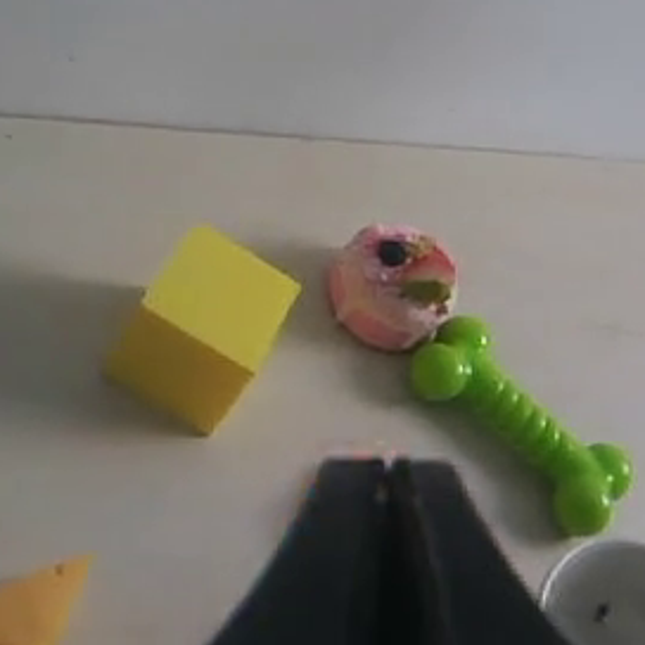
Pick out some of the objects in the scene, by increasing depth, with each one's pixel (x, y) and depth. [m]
yellow cube: [212, 318]; 0.522 m
pink donut toy: [392, 285]; 0.613 m
green bone toy: [458, 363]; 0.617 m

